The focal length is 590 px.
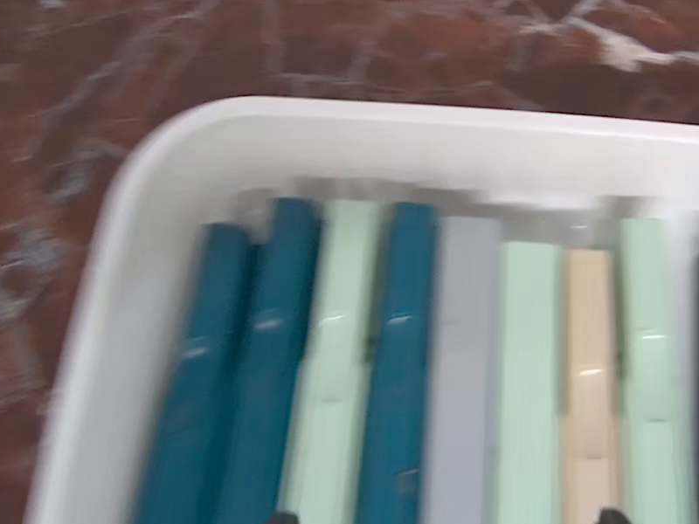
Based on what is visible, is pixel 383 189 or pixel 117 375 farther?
pixel 383 189

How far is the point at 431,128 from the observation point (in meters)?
0.23

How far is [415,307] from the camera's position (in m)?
0.25

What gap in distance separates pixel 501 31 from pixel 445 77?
0.140ft

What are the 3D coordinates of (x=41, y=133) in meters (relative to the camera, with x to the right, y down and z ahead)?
(-0.159, -0.066, 0.339)

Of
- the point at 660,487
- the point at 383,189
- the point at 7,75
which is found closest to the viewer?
the point at 660,487

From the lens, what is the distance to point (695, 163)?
0.717 feet

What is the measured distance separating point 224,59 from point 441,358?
199 mm

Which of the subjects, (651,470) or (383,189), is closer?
(651,470)

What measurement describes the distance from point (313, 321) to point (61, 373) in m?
0.13

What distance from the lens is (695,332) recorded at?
0.26 metres

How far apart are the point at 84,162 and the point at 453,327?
0.21m

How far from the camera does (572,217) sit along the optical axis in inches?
10.90

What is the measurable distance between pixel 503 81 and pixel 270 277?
160 millimetres

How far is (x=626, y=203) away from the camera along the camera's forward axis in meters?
0.26

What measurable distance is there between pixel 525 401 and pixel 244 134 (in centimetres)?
15.7

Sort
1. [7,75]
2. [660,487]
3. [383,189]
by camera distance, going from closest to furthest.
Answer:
[660,487] → [383,189] → [7,75]

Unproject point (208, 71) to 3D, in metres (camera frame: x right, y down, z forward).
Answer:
(-0.075, -0.100, 0.334)

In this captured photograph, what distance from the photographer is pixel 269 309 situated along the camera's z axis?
0.860 ft

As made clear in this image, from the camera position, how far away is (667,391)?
0.23m

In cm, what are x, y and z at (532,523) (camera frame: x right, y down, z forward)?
(7.5, 9.7, 23.3)

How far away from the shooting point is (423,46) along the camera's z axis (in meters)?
0.32

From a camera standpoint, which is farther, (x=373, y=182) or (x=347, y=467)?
(x=373, y=182)
